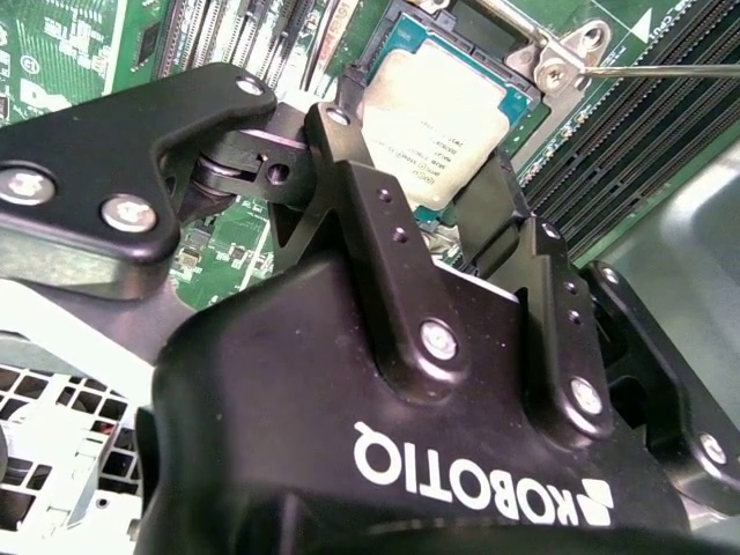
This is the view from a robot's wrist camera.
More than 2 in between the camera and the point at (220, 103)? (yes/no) yes
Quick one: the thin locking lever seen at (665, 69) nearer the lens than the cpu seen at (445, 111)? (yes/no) yes
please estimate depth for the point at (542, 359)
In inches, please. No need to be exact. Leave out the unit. 3
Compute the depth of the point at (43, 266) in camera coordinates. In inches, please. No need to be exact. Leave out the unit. 2
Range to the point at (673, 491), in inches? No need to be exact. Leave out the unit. 3
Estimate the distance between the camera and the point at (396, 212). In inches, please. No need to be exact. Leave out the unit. 3
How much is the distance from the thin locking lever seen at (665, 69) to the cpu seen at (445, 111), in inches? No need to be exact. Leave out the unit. 2
